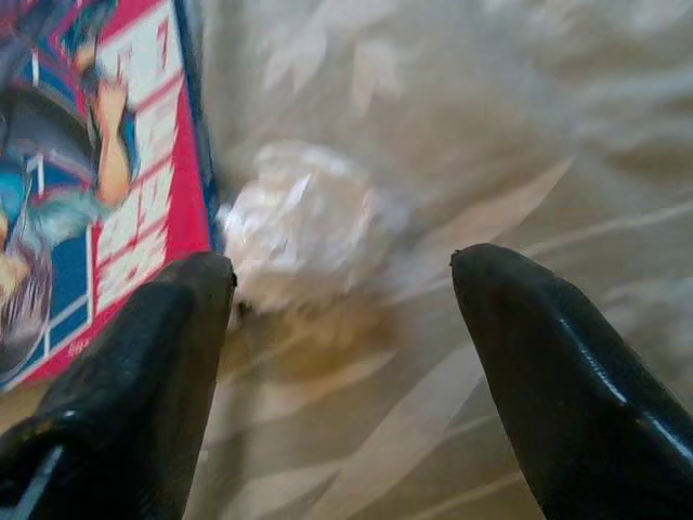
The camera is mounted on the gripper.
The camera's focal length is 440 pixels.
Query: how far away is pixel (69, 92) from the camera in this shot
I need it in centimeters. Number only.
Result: 19.5
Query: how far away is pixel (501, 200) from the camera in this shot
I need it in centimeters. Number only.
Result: 15.1
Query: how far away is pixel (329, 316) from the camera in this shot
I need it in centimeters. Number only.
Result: 15.2
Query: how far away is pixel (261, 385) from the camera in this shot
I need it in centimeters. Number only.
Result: 15.7
